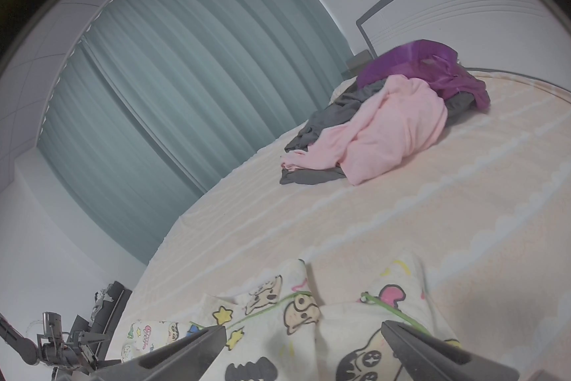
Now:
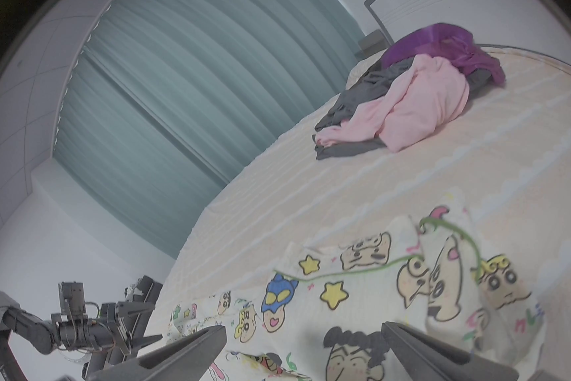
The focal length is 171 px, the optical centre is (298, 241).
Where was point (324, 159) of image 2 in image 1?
[286, 184]
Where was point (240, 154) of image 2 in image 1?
[219, 164]
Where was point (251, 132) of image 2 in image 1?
[231, 144]
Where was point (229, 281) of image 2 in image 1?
[180, 308]
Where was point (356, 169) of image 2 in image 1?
[313, 201]
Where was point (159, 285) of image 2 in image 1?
[129, 292]
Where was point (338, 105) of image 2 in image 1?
[307, 128]
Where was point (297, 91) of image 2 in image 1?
[281, 106]
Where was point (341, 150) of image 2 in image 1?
[303, 176]
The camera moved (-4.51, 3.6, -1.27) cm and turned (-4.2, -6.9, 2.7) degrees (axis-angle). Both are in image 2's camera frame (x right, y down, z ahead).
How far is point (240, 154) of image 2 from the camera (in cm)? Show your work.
Match in image 1: (219, 164)
Lens distortion: too large to triangulate
Estimated depth ≈ 137.0 cm
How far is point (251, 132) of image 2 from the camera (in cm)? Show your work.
Match in image 1: (231, 144)
Lens distortion: too large to triangulate
Estimated depth ≈ 125.8 cm
